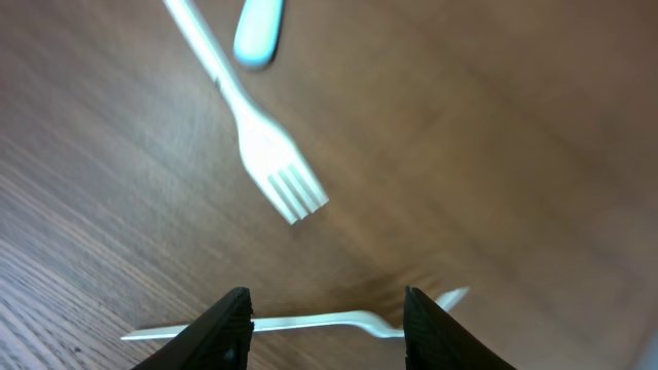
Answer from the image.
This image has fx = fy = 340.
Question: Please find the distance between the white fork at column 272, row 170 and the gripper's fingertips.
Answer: About 9.4 centimetres from the white fork at column 272, row 170.

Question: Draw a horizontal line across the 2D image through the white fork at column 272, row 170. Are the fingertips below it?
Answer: Yes.

